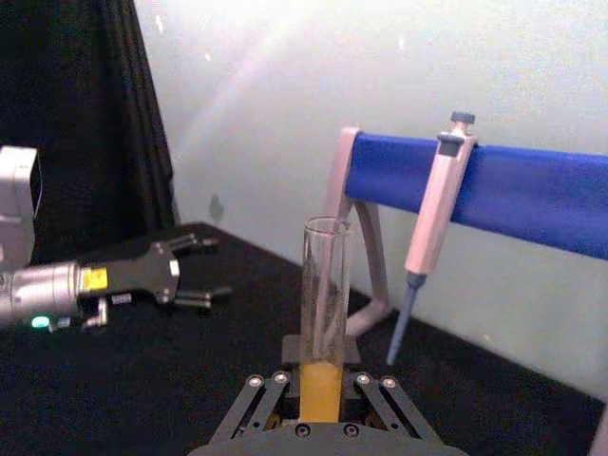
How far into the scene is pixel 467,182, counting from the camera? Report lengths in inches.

approximately 12.2 in

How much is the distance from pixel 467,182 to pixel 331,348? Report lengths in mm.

approximately 236 mm

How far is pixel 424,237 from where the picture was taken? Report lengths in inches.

approximately 12.2 in

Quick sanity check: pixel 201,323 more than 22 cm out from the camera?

yes

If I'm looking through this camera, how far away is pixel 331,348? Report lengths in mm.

approximately 130 mm

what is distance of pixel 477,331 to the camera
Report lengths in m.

approximately 0.473 m

